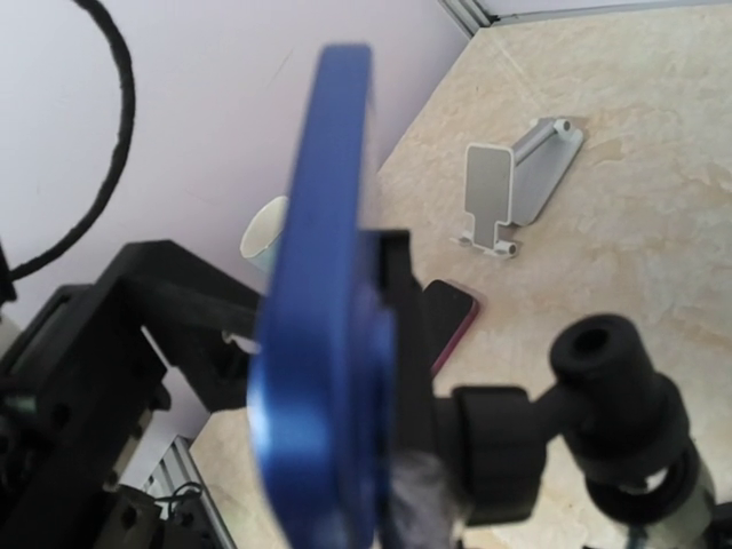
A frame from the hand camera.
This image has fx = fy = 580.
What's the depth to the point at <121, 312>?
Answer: 17.7 centimetres
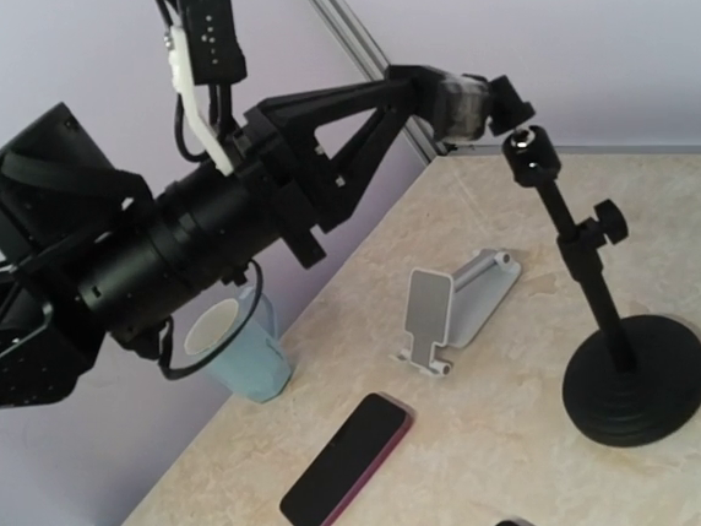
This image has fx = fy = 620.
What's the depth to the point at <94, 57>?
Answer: 69.0 centimetres
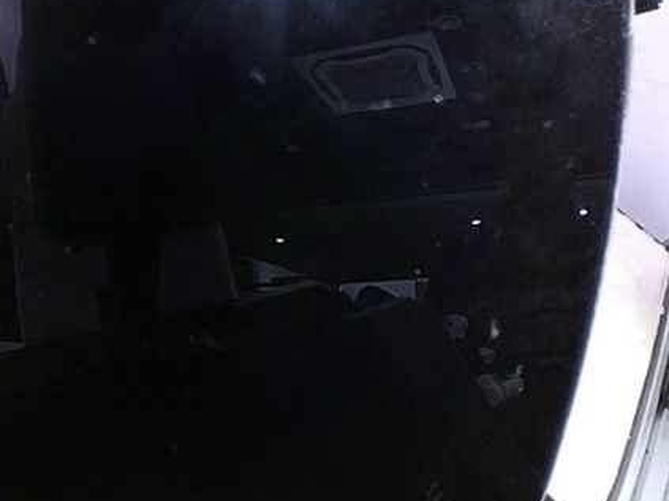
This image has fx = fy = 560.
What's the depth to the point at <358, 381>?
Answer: 6.1 centimetres
